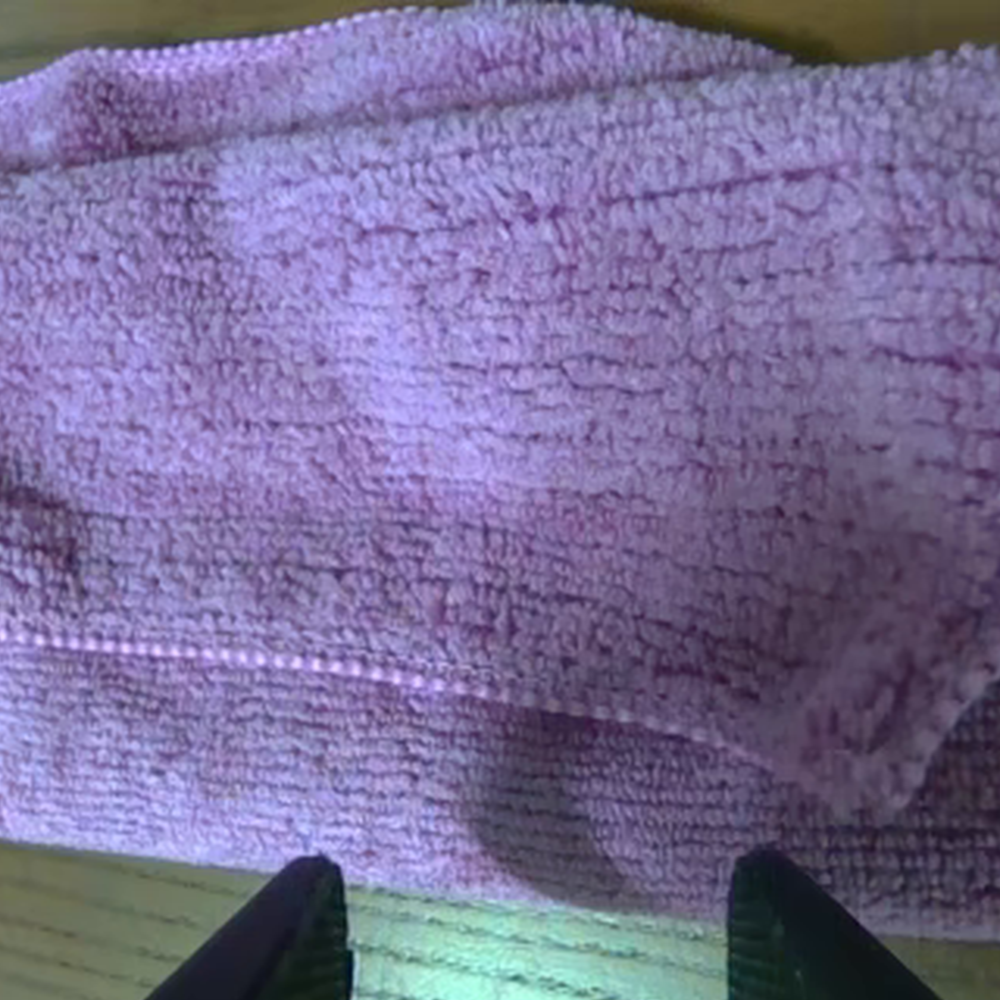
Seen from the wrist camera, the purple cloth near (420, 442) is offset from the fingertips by 0.012 meters to the left.
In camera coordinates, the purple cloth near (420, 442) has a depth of 0.115 meters.
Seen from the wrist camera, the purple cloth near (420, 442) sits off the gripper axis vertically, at 0.035 meters up.
